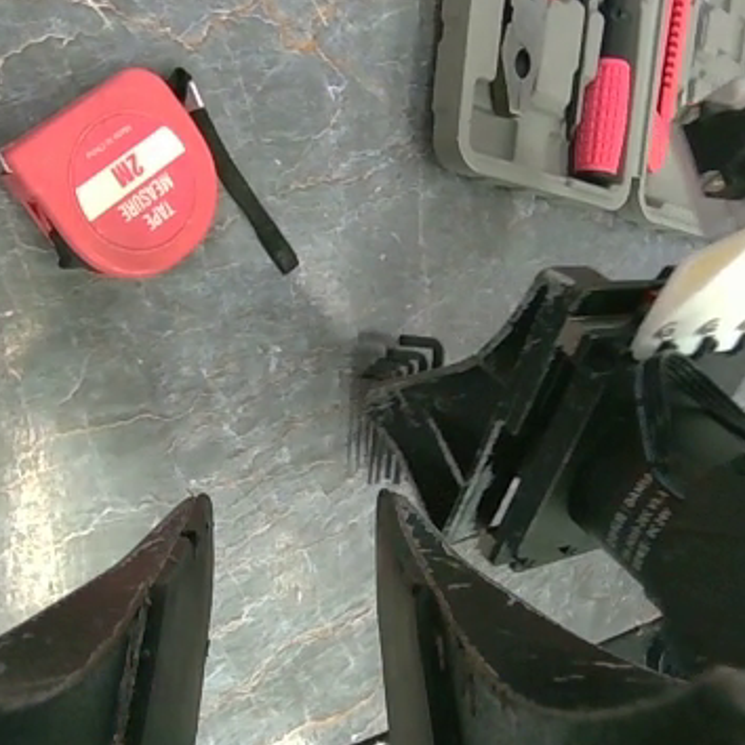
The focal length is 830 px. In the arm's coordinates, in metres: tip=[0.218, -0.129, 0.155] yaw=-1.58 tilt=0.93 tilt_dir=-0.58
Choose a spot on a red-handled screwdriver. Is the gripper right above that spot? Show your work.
Red-handled screwdriver: pixel (607, 108)
Spot straight below the gripper: (31, 423)
Gap right in the image ≈ 0.265 m
Gap up in the image ≈ 0.129 m
Image right, in the arm's axes = (cos(yaw), sin(yaw)) = (cos(-1.58), sin(-1.58)) = (-0.009, -1.000)
Image up, in the arm's axes = (-sin(yaw), cos(yaw)) = (1.000, -0.009)
Move = gap right · image right + gap up · image up = 0.265 · (-0.009, -1.000) + 0.129 · (1.000, -0.009) = (0.127, -0.266) m
New position = tip + move = (0.218, -0.129) + (0.127, -0.266) = (0.345, -0.395) m
Distance to move = √(0.127² + (-0.266)²) = 0.295 m
Lined up (within 0.02 m)? 0.295 ≥ 0.02, so no
